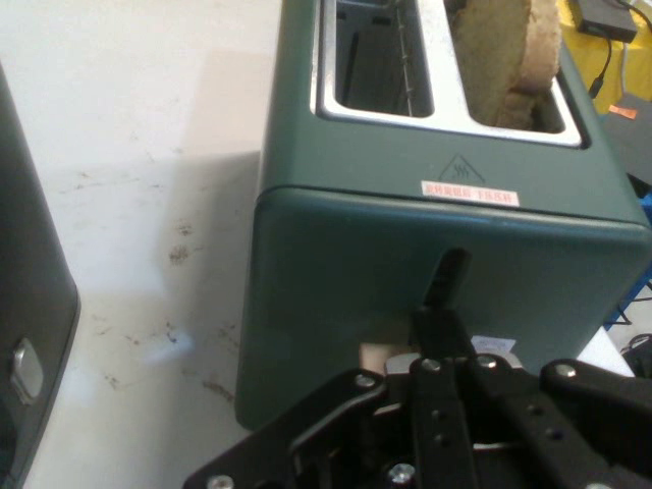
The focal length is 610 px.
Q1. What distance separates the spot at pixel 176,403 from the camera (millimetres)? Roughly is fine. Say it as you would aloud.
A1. Two hundred ninety-three millimetres.

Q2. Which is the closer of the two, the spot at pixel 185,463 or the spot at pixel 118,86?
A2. The spot at pixel 185,463.

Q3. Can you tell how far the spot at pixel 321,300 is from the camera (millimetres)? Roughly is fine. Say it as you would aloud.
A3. Two hundred six millimetres.

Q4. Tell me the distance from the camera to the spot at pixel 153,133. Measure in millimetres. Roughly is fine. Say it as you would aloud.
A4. Four hundred nineteen millimetres.

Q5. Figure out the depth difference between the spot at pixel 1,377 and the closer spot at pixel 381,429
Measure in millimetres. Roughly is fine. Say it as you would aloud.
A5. Ninety-five millimetres.

